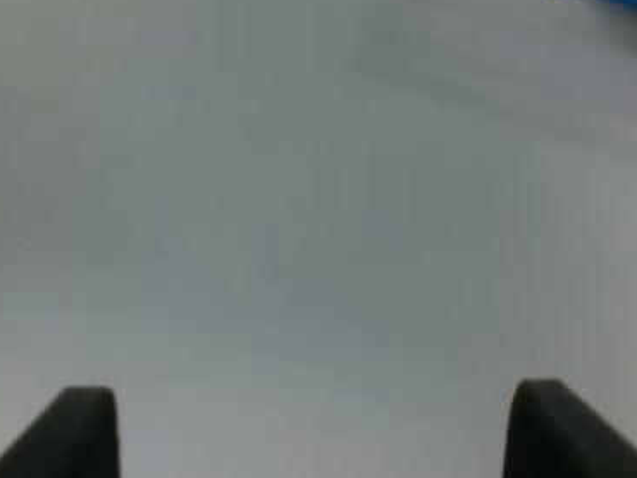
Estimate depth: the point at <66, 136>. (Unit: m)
Close to 0.478 meters.
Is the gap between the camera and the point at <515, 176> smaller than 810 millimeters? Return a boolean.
True
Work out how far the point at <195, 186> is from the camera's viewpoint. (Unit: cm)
That's 47.3 centimeters.
